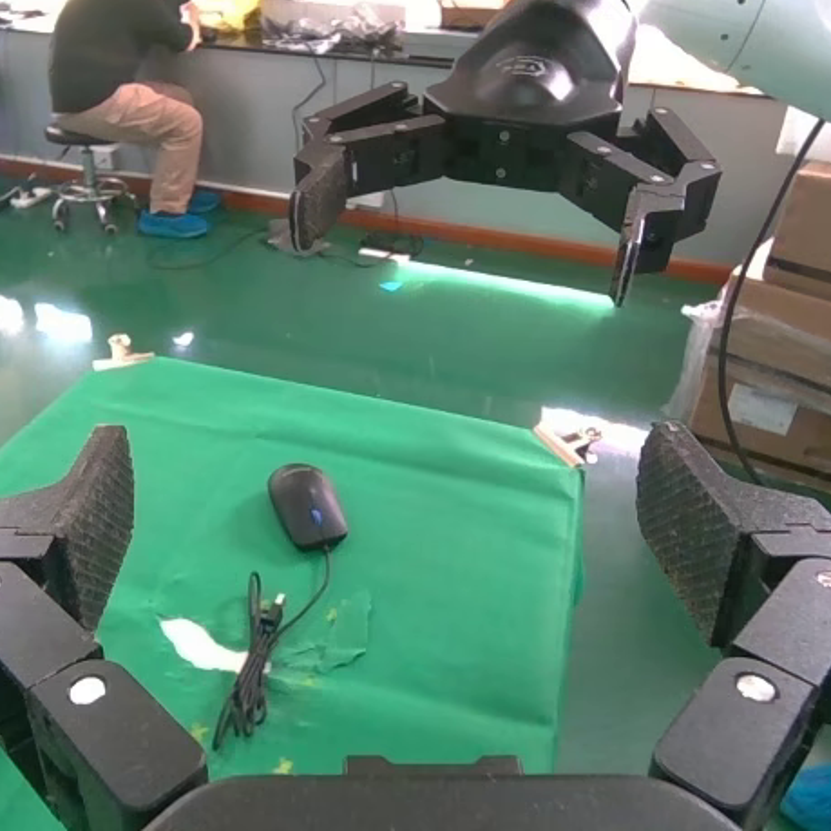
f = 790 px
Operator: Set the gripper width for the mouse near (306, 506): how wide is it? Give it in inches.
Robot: 2.4 in
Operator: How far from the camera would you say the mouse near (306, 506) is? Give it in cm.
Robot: 72.7 cm
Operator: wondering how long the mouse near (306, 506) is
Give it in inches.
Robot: 3.5 in
